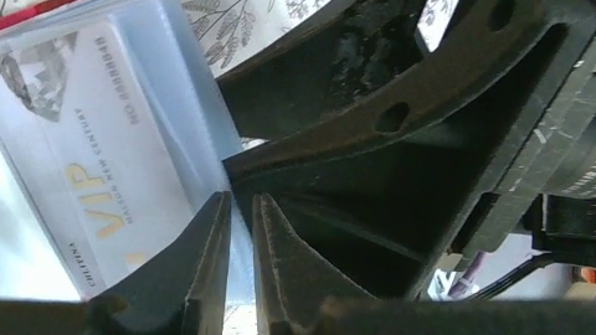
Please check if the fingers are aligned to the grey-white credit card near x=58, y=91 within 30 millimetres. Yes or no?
No.
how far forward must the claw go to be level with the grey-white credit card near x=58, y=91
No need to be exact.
3 centimetres.
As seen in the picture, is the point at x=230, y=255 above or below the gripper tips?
Below.
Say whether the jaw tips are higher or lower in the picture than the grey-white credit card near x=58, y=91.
Lower.
